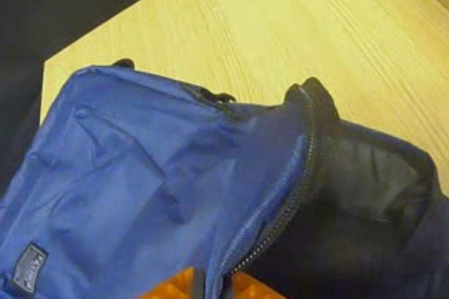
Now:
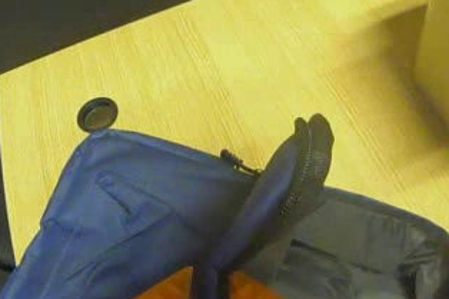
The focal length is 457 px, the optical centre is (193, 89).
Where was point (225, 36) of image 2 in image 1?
out of view
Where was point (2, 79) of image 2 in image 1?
[49, 62]
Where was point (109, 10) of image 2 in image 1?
out of view
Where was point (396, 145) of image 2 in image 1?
[403, 54]
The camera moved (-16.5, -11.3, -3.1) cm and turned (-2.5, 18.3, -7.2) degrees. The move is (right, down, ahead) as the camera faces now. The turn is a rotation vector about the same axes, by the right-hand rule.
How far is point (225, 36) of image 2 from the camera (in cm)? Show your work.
In image 1: out of view, so can't triangulate
Depth by eye: about 63.7 cm
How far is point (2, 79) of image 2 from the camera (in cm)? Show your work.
In image 1: (49, 62)
Lens distortion: too large to triangulate
Depth by eye: about 68.2 cm
